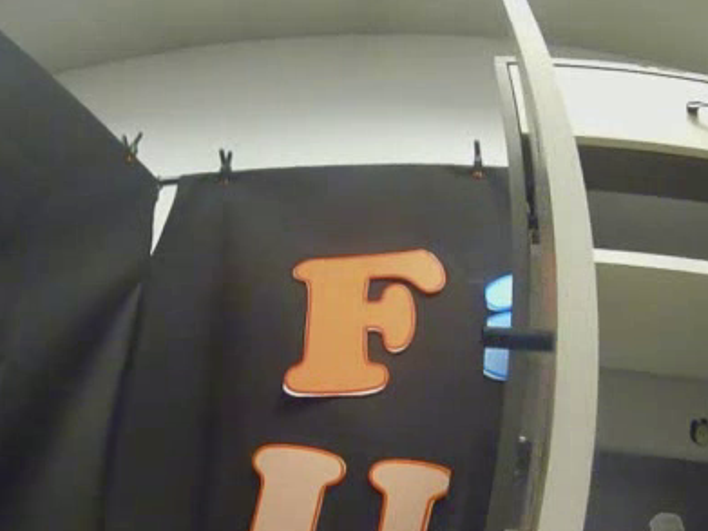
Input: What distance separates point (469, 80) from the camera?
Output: 1864 mm.
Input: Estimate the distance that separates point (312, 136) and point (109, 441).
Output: 1277 mm.
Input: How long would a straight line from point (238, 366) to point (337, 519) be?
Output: 359 mm.
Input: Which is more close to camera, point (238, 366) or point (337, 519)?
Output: Point (337, 519).
